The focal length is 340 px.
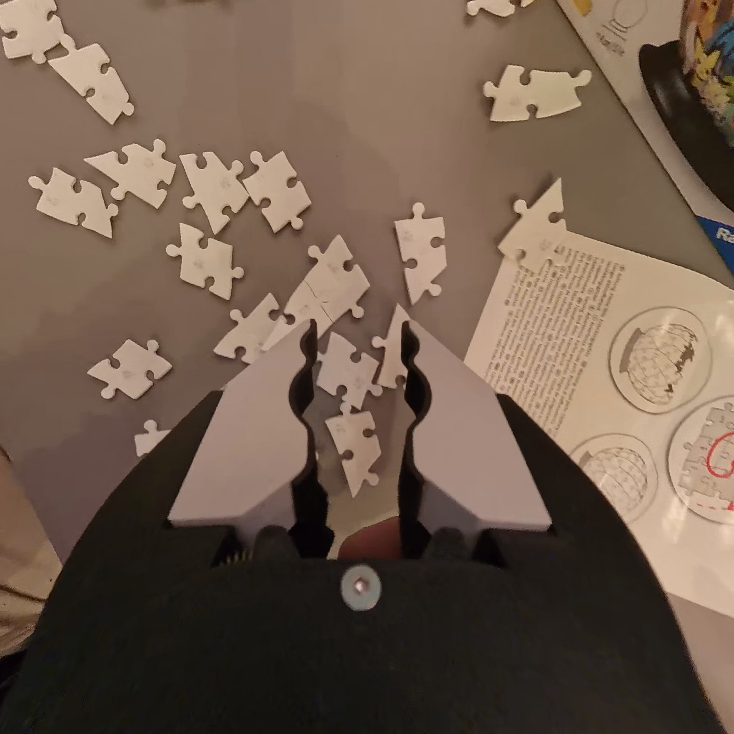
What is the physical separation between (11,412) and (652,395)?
12.98 inches

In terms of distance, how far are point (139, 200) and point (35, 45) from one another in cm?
8.8

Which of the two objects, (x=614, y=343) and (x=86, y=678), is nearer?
(x=86, y=678)

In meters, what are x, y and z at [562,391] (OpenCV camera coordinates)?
(0.097, 0.012, 0.169)

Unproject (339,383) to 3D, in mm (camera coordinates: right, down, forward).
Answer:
(-14, 8, 169)

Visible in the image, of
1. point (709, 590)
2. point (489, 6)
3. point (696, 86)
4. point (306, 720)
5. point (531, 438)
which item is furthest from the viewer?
point (709, 590)

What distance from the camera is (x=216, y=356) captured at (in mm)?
172

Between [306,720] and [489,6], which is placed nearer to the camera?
[306,720]

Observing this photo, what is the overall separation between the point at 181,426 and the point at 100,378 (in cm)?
12.9

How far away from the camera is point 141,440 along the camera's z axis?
0.173m

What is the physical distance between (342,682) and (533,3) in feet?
0.815

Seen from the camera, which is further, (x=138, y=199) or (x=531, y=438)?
(x=138, y=199)

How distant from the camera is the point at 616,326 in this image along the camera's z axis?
165 millimetres

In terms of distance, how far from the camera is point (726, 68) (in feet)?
0.389

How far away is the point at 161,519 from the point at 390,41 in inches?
8.33

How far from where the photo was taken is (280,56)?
157 millimetres

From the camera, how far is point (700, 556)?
17.5 cm

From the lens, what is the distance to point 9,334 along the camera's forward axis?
0.562ft

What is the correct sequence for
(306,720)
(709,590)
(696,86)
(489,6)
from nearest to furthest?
(306,720) → (696,86) → (489,6) → (709,590)

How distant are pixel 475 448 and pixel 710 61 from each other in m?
0.168

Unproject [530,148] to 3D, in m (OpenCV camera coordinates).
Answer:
(0.078, -0.105, 0.159)

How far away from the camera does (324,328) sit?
16.7 cm

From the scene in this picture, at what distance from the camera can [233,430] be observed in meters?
0.080
